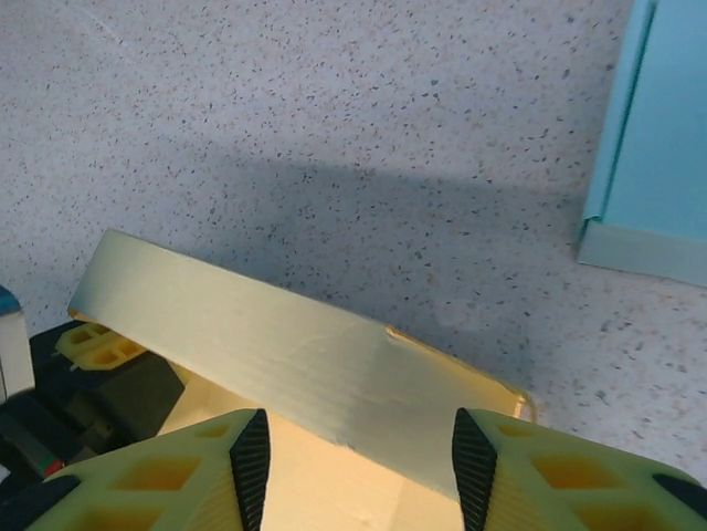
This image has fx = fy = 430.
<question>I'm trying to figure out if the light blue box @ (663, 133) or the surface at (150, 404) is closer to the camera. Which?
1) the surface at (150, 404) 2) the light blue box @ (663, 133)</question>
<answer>2) the light blue box @ (663, 133)</answer>
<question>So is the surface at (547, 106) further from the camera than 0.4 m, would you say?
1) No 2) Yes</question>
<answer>1) No</answer>
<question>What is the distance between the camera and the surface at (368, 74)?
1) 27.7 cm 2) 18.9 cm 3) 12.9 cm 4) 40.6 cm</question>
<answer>1) 27.7 cm</answer>
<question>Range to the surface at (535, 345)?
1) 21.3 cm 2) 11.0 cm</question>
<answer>1) 21.3 cm</answer>
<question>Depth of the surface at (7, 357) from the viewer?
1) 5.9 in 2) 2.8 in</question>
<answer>1) 5.9 in</answer>
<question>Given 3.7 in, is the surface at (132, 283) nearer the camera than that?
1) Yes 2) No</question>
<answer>2) No</answer>
